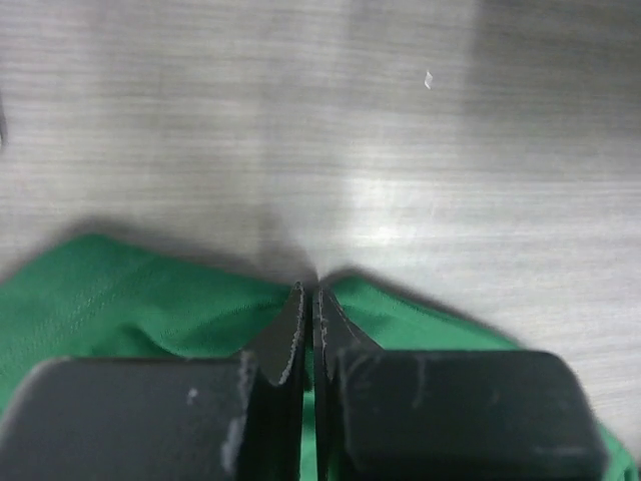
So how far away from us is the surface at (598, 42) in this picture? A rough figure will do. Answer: approximately 6 inches
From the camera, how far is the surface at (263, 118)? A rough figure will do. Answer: approximately 5 inches
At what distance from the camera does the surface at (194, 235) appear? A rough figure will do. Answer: approximately 5 inches
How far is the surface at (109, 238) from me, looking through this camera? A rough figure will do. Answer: approximately 5 inches
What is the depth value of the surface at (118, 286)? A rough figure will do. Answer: approximately 5 inches
